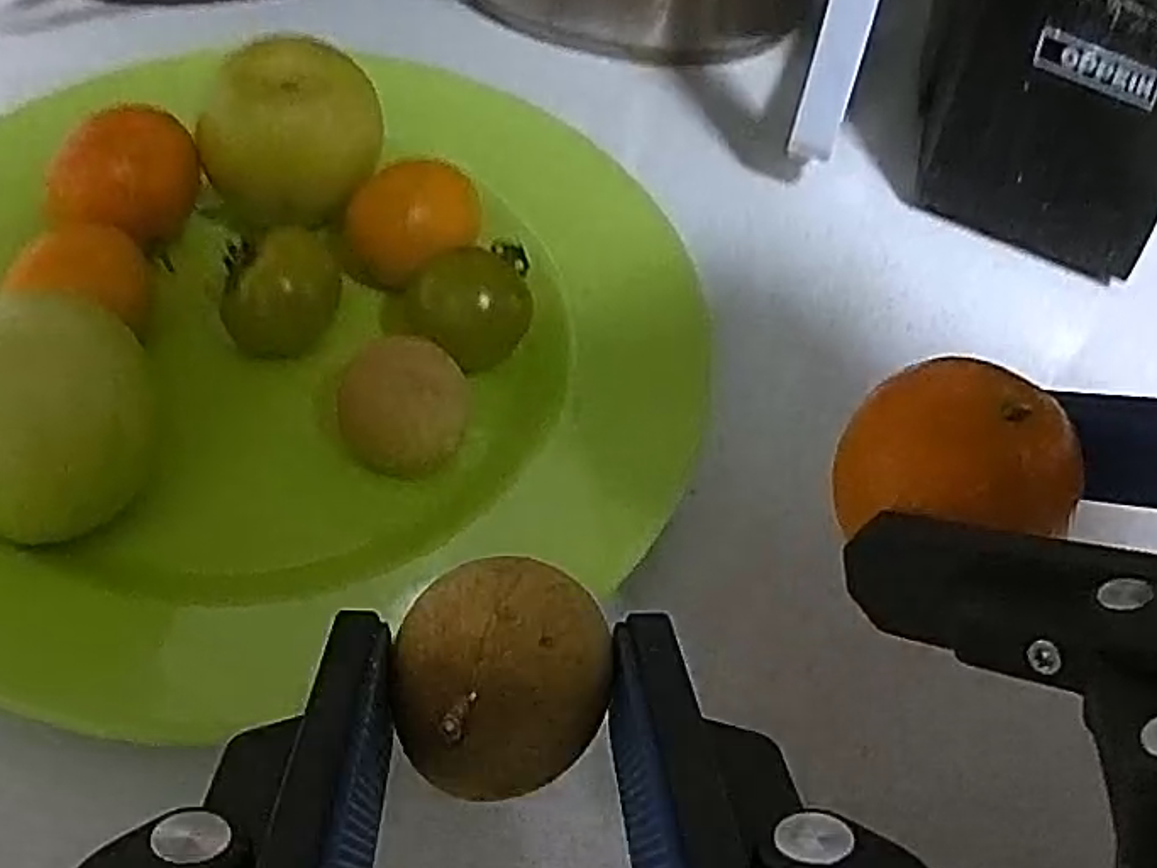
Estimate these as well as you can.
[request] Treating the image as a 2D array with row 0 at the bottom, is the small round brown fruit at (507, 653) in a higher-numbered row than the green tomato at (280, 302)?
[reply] no
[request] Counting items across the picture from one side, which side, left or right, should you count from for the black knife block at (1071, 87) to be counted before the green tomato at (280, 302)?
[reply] right
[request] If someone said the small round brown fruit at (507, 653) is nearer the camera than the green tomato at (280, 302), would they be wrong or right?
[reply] right
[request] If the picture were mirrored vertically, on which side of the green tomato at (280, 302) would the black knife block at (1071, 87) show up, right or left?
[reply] right
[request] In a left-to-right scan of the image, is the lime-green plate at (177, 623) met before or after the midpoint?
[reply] before
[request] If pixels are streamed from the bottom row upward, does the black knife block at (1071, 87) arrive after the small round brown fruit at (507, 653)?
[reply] yes
